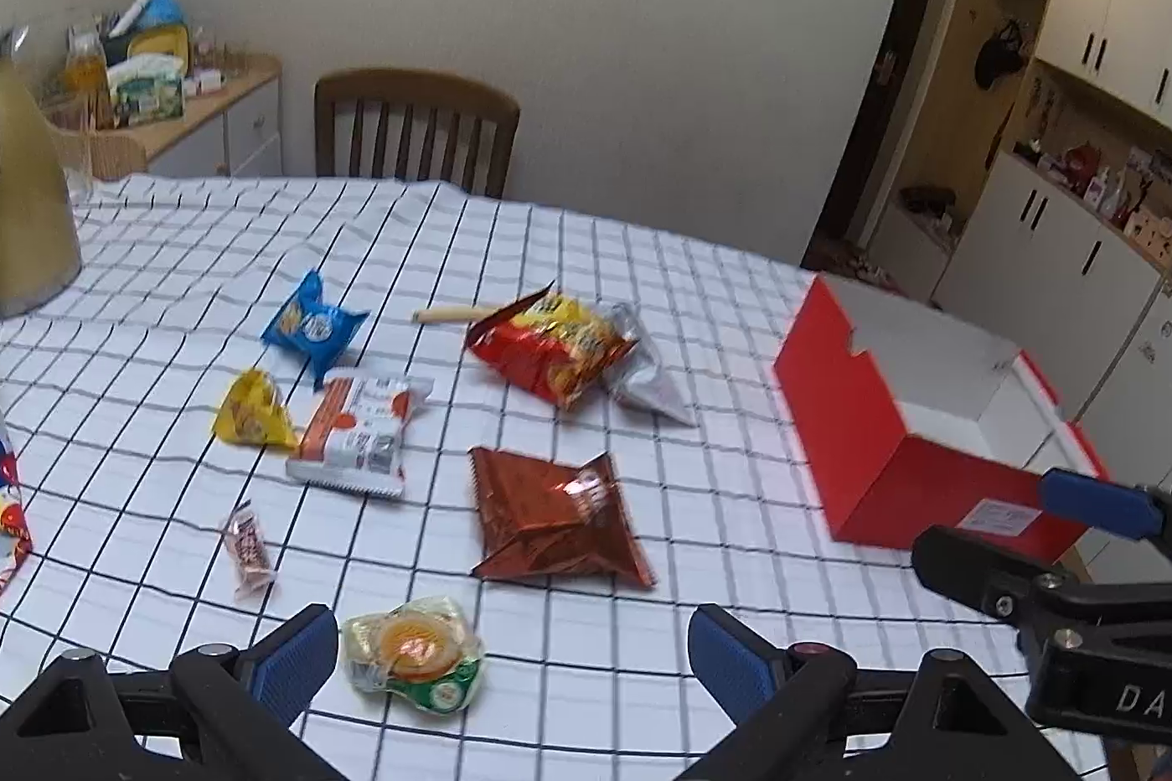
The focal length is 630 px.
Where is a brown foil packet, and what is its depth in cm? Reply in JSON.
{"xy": [555, 517], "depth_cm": 34.3}
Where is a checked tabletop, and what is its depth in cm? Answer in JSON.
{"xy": [689, 307], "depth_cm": 61.5}
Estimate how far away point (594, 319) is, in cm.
45.5
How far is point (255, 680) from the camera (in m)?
0.097
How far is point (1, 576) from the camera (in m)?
0.281
